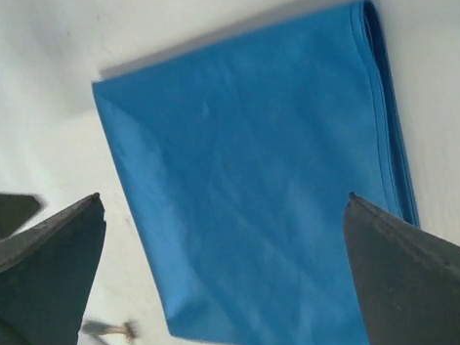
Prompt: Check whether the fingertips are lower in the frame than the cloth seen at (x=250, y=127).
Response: Yes.

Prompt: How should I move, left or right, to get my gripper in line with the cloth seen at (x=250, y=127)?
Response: Right.

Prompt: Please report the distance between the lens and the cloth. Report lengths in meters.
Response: 0.261 metres.

